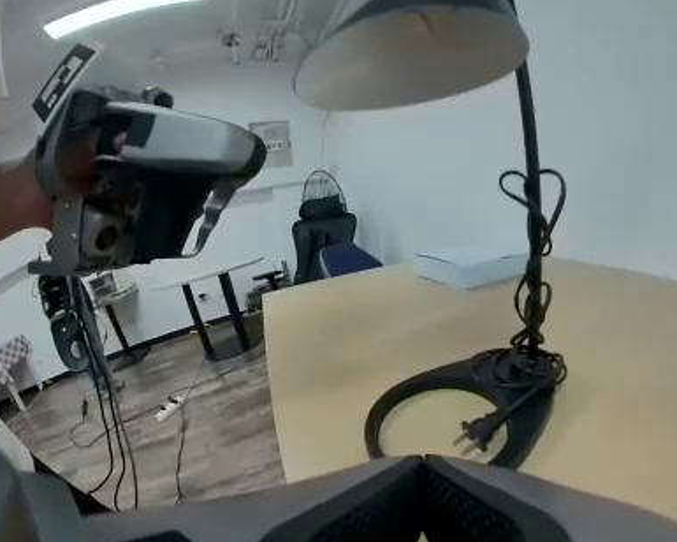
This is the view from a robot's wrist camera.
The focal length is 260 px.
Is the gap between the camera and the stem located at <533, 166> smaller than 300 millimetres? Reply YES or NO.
YES.
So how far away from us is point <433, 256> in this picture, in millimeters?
687 millimetres.
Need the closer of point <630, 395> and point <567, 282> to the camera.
Point <630, 395>.
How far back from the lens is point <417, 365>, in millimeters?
312 millimetres.
